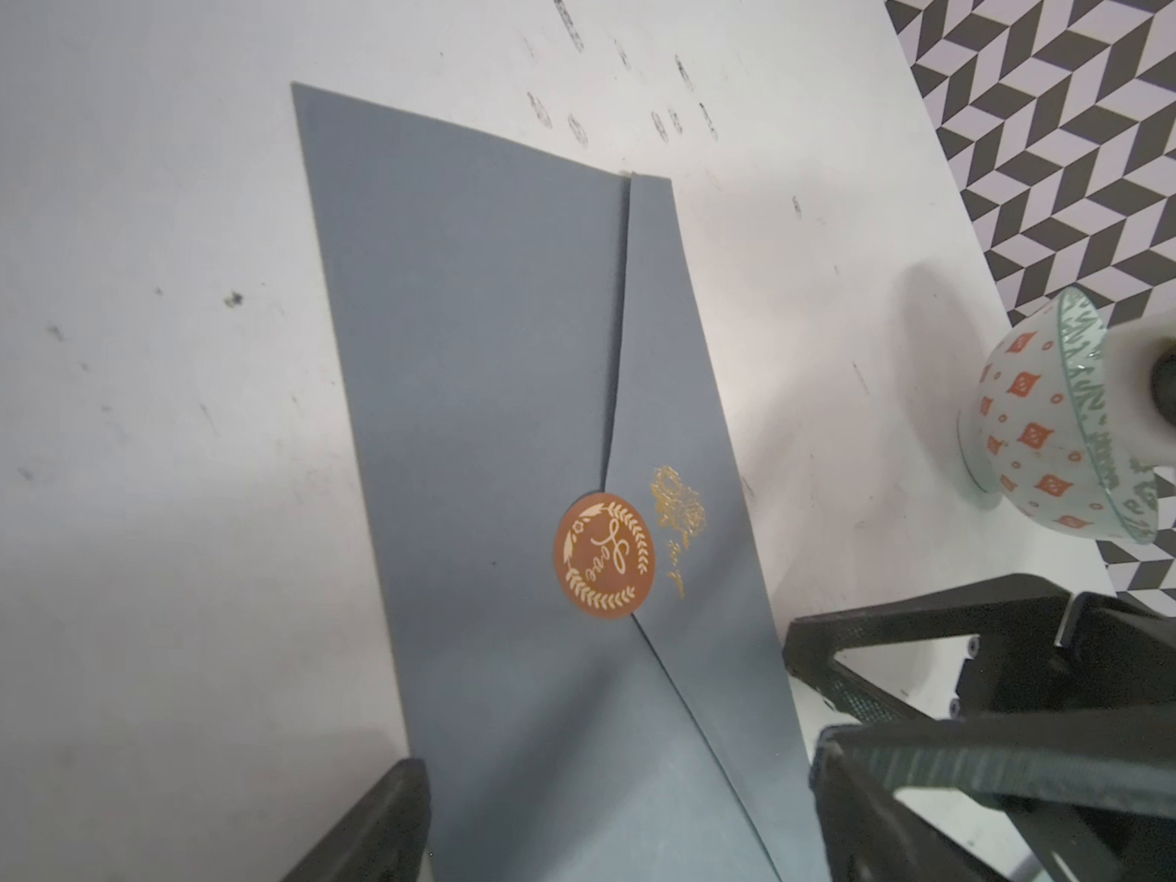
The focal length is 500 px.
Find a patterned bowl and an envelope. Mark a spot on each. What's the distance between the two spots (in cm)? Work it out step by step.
Patterned bowl: pixel (1041, 448), depth ≈ 22.7 cm
Envelope: pixel (605, 740), depth ≈ 12.5 cm
Offset across the image ≈ 21.0 cm
Depth offset = 22.7 - 12.5 = 10.2 cm
Total distance = sqrt(offset across the image^2 + depth offset^2) = sqrt(21.0^2 + 10.2^2) = 23.3 cm
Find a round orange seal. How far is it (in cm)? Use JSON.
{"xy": [605, 542], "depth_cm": 13.5}
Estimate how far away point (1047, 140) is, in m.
0.37
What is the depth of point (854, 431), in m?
0.22
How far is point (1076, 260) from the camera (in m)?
0.38
